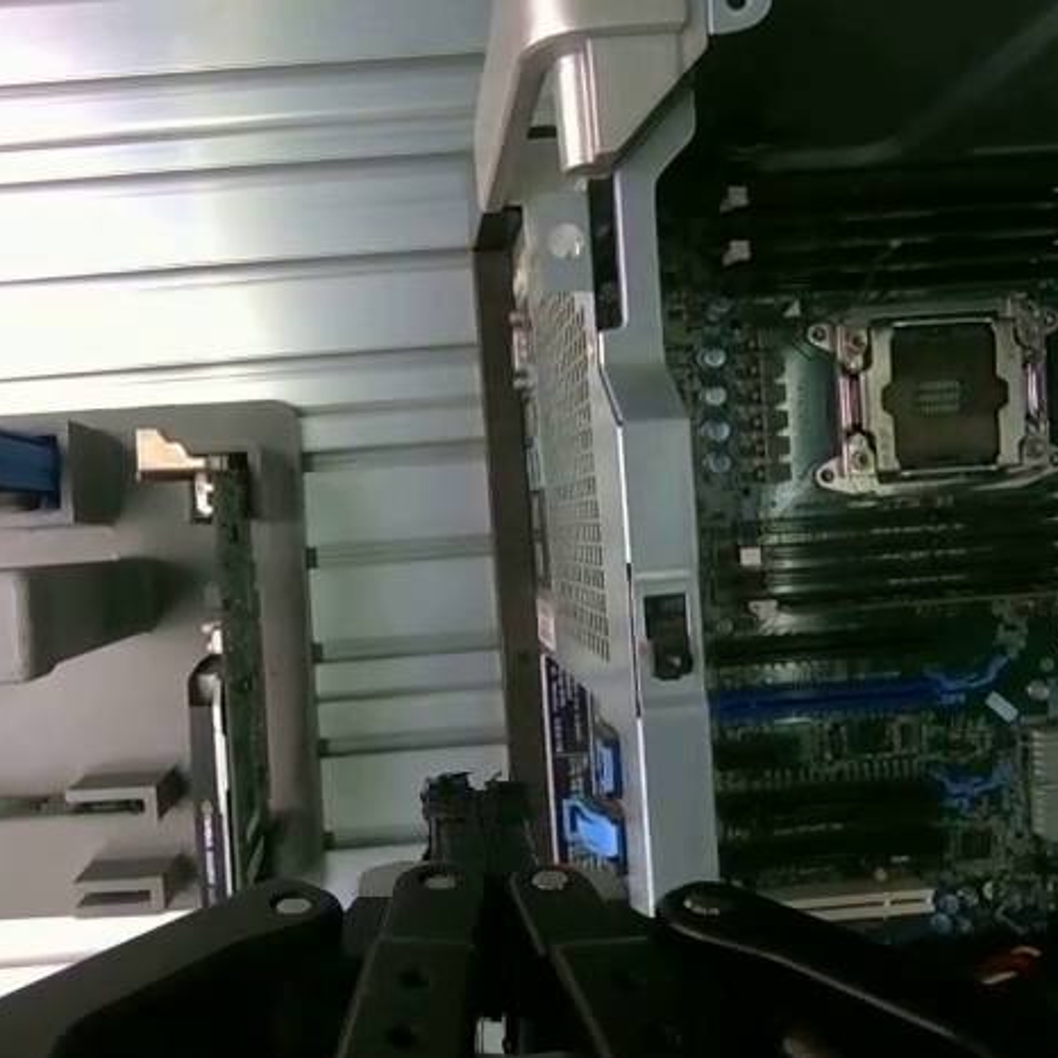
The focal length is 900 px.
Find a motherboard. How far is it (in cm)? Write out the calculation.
Location: (911, 353)
Edges: (908, 171), (908, 929)
Apparent size = 929 − 171 = 758 px
Real size ≈ 30.0 cm
Distance = focal length × real size ÷ apparent size = 900 × 30.0 ÷ 758 = 35.6 cm
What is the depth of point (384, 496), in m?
0.368
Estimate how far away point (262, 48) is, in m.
0.360
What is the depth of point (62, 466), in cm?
32.4
